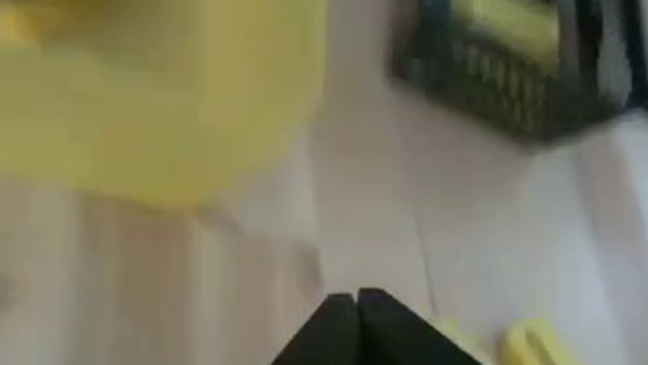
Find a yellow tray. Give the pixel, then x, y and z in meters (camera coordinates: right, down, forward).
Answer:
(114, 116), at (-0.054, -0.017, 0.168)

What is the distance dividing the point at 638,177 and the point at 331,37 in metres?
0.172

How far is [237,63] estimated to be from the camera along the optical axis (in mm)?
253

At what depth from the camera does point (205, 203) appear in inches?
8.47

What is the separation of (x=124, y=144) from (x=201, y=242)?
0.151ft

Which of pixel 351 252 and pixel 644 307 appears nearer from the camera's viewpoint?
pixel 351 252

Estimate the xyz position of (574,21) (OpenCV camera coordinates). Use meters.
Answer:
(0.126, -0.081, 0.338)

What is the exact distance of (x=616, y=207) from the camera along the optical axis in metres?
0.313

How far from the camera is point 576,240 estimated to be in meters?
0.290

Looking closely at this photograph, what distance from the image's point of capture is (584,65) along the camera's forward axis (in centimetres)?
31.4

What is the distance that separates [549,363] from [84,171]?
0.564 ft

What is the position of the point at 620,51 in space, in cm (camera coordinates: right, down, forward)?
(13.1, -5.8, 29.7)

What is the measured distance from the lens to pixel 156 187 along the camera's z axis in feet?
0.656

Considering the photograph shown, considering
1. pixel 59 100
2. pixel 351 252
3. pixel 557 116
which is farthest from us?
pixel 557 116

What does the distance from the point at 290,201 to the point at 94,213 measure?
0.068m

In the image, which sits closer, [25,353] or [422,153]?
[25,353]

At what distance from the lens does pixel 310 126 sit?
0.838 ft

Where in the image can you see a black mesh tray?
(527, 5)

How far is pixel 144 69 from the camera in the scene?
0.757 feet
